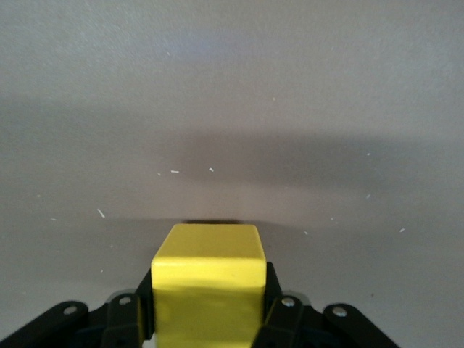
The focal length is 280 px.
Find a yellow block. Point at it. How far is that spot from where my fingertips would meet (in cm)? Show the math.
Where the fingertips would meet: pixel (215, 277), depth ≈ 16.4 cm
Yellow block: pixel (208, 267), depth ≈ 12.0 cm
Ahead = object depth - fingertip depth = 12.0 - 16.4 = -4.4 cm
Right of the fingertips ≈ 0.0 cm
Down from the fingertips ≈ -2.0 cm
Total distance = √(ahead² + right² + down²) = √((-4.4)² + 0.0² + (-2.0)²) = 4.8 cm
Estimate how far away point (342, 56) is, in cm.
15.3
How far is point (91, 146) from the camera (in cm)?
16.3
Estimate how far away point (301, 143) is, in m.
0.166
